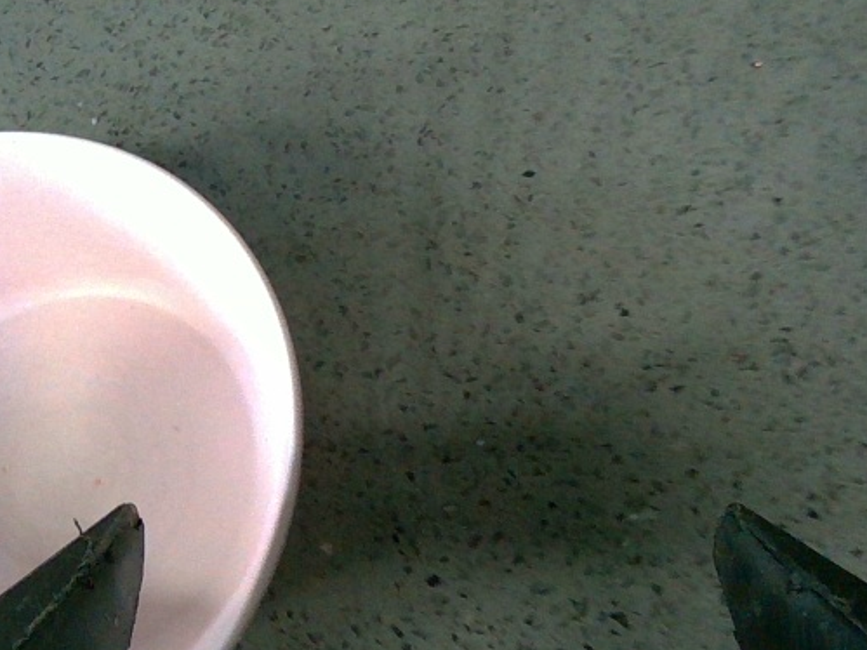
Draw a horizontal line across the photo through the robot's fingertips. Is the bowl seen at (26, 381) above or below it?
Above.

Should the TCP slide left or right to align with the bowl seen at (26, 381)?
Left.

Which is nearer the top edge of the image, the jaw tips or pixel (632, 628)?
The jaw tips.

